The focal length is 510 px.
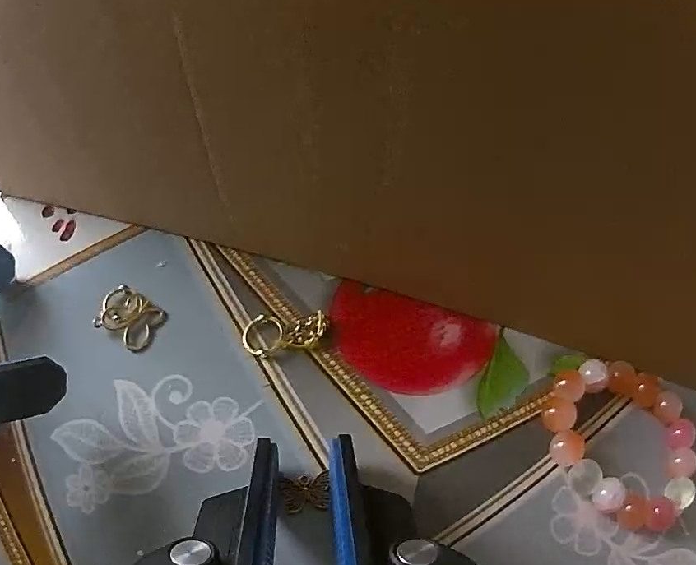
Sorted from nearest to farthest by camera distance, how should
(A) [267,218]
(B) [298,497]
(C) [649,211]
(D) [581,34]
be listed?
(D) [581,34], (C) [649,211], (B) [298,497], (A) [267,218]

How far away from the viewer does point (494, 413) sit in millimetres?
132

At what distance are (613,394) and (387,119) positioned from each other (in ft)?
0.335

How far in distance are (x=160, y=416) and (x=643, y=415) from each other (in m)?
0.140

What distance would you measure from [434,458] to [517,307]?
4.7cm

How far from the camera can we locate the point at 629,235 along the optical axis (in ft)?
0.330

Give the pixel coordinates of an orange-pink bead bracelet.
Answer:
(566,385)

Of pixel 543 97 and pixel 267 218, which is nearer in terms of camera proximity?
pixel 543 97

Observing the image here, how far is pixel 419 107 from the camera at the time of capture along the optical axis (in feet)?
0.311

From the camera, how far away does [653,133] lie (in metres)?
0.079

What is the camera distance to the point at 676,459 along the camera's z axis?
0.385 ft

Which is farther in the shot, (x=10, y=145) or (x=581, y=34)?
(x=10, y=145)

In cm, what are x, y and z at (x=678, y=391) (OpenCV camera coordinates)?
(10.6, 3.1, 13.4)

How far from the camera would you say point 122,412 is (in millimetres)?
129

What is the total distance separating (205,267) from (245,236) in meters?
0.018

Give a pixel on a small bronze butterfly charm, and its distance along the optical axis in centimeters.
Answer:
[305, 493], 11.8 centimeters

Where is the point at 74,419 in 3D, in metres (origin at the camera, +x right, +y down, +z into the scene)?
(-0.078, 0.038, 0.126)

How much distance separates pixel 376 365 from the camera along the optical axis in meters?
0.140

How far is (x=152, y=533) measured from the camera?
10.9cm
